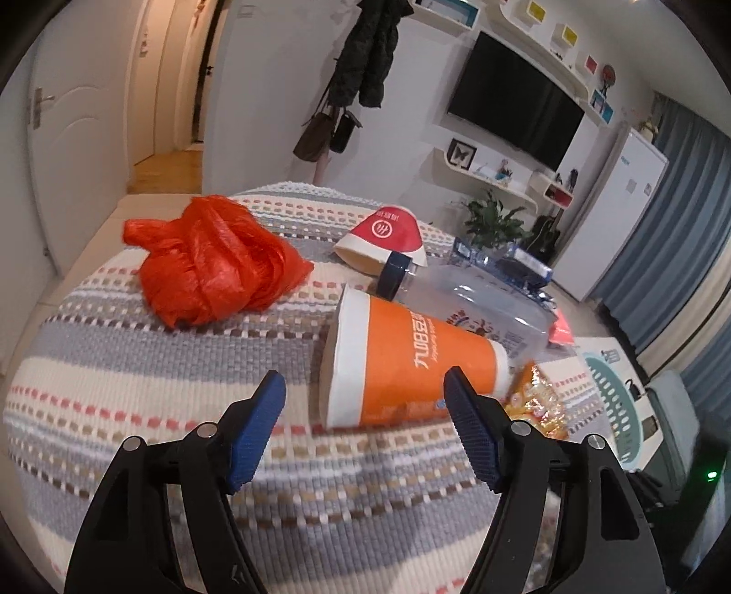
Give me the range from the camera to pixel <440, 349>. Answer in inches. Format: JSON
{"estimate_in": 5.9}

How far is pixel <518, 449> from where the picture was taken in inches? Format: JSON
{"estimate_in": 2.4}

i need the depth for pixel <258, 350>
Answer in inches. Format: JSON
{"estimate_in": 6.8}

